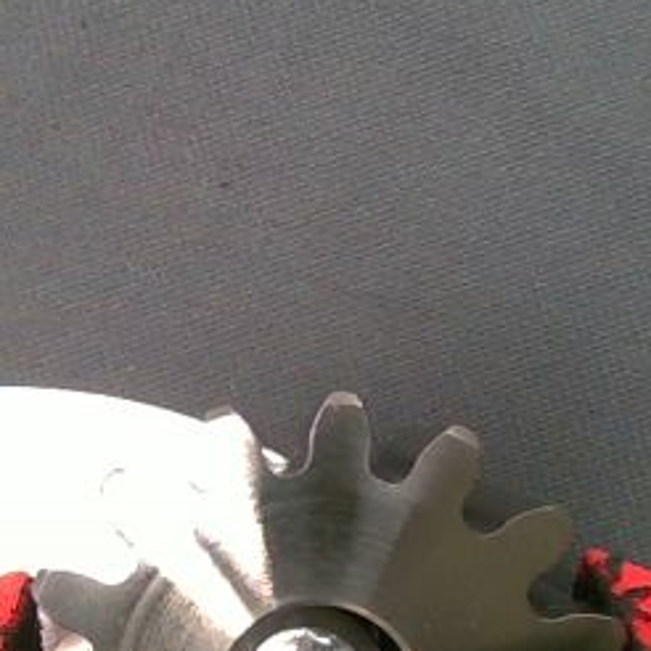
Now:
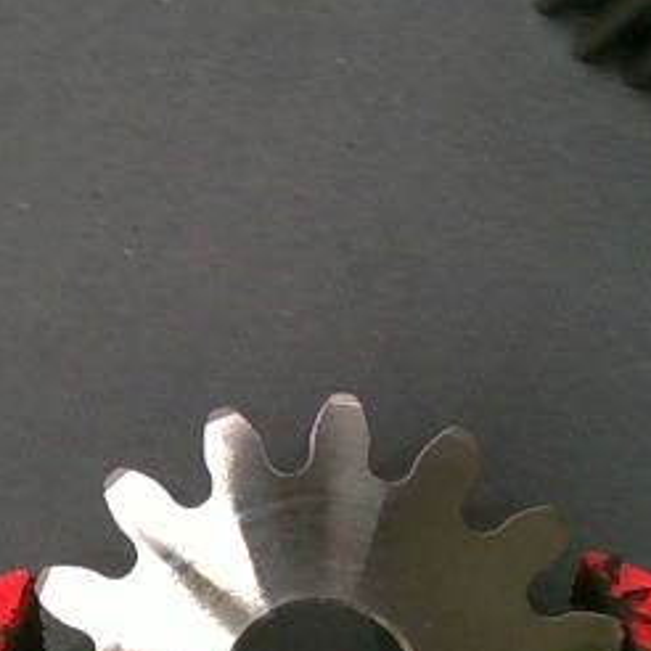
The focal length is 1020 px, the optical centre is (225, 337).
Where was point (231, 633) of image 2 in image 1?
moved
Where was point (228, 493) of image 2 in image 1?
moved
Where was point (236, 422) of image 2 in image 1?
moved
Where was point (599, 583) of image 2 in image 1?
on the gripper
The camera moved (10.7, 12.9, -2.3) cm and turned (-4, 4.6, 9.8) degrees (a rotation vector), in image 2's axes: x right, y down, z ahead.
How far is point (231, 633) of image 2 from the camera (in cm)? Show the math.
In image 1: it moved, so can't triangulate
Estimated depth ≈ 8.0 cm
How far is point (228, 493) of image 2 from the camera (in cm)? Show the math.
In image 1: it moved, so can't triangulate
Estimated depth ≈ 8.2 cm
